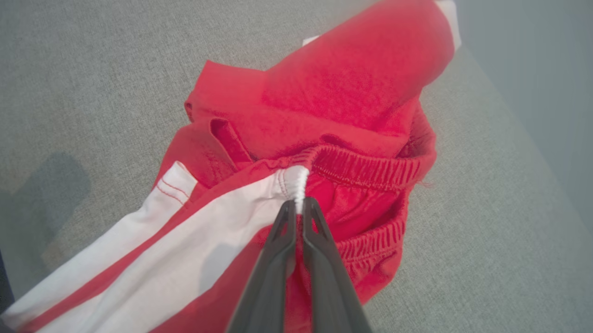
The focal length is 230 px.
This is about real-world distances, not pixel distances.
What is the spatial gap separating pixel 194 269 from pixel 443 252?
0.565 ft

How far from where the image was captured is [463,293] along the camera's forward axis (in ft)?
0.539

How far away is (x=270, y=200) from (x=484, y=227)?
0.637 ft

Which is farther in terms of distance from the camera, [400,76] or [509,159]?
[509,159]

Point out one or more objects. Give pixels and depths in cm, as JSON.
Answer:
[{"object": "shorts", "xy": [324, 116], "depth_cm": 11.9}]

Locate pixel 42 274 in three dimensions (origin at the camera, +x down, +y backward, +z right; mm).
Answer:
(64, -125, -148)

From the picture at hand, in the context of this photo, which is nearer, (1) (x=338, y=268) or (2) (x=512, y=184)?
(1) (x=338, y=268)

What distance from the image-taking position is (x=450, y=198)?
0.614 ft

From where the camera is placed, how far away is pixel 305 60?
120 mm

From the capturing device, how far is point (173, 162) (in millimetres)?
122

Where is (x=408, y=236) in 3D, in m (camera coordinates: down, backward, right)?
(0.052, -0.166, 0.082)

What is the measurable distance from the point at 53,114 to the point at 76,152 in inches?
1.34

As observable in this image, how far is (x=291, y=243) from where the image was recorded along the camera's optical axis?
71 millimetres

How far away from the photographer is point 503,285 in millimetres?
177

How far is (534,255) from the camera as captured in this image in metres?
0.199

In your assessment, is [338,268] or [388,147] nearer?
[338,268]

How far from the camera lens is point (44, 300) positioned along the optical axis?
0.099m

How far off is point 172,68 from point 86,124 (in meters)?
0.068
